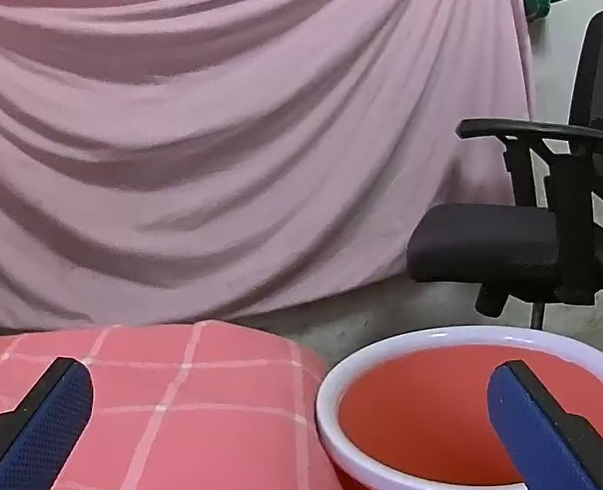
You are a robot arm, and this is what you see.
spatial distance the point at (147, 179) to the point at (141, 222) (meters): 0.108
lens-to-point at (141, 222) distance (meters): 1.140
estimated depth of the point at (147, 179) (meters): 1.131
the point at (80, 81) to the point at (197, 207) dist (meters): 0.456
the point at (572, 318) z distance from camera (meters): 1.362
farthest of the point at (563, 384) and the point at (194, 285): point at (194, 285)
